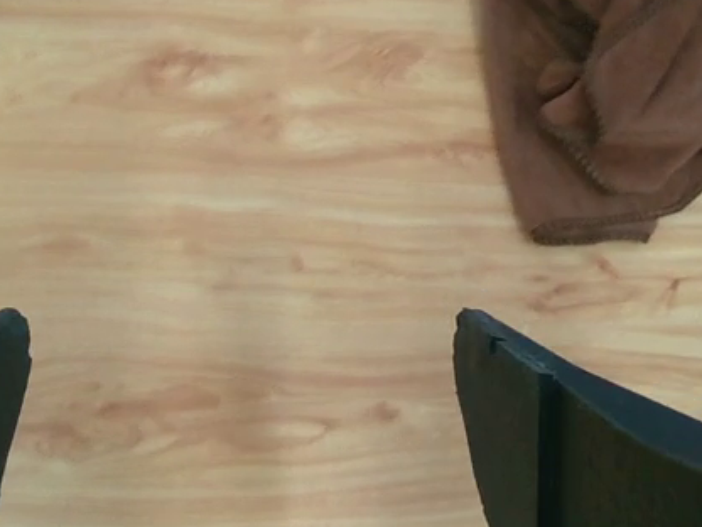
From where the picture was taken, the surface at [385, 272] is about 36.9 cm away.
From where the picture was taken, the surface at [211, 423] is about 33.1 cm away.
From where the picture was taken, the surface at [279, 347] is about 34.7 cm away.
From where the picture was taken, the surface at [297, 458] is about 33.5 cm away.
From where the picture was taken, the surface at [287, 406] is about 34.0 cm away.
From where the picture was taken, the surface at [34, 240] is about 33.7 cm away.
